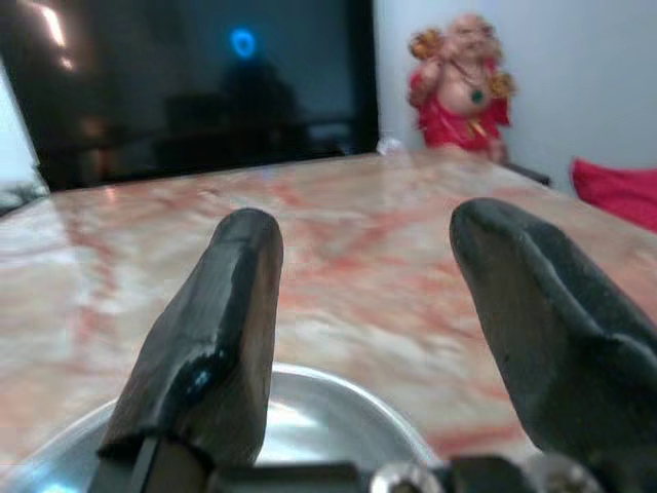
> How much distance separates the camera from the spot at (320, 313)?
Depth: 318 mm.
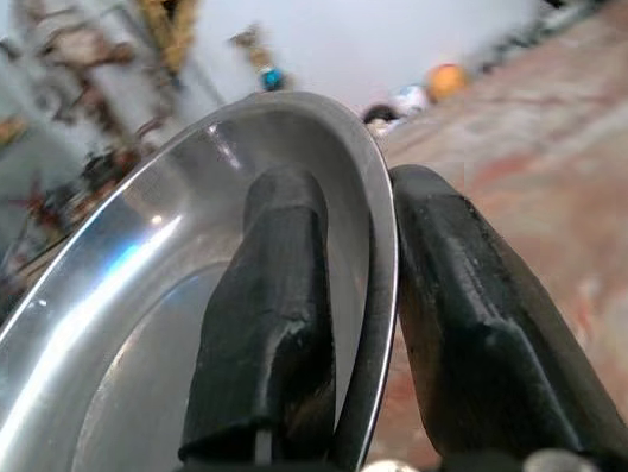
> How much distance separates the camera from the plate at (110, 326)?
Depth: 205 mm.
